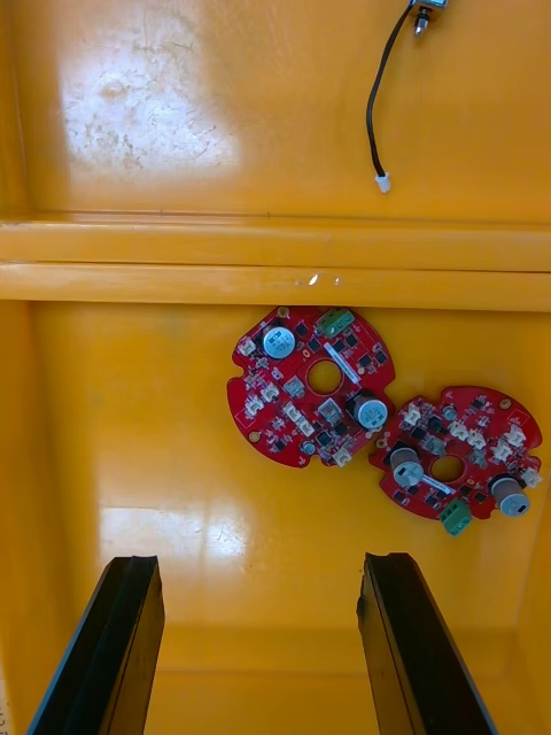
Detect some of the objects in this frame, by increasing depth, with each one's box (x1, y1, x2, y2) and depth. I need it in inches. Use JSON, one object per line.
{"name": "yellow plastic bin", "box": [0, 0, 551, 735], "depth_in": 9.0}
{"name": "red circuit board", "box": [227, 307, 395, 467], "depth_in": 9.7}
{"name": "red circuit board", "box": [370, 387, 542, 519], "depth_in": 9.9}

